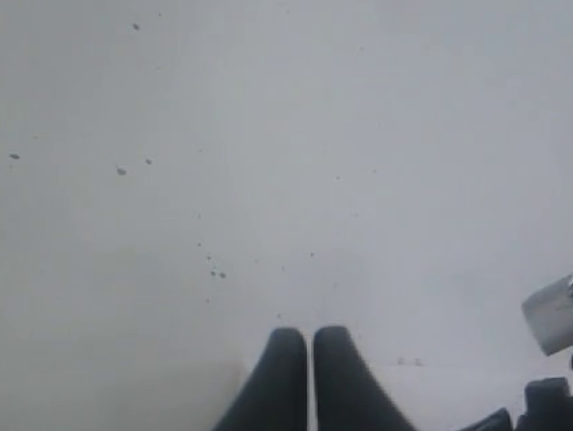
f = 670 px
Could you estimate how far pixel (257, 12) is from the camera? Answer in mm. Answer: about 592 millimetres
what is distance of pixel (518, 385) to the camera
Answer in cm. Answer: about 65.6 centimetres
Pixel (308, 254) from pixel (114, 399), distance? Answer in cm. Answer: about 22.2 centimetres
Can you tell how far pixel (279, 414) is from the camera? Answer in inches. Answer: about 3.4 inches
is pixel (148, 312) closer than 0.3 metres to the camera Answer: no
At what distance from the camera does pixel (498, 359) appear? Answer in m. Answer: about 0.675 metres
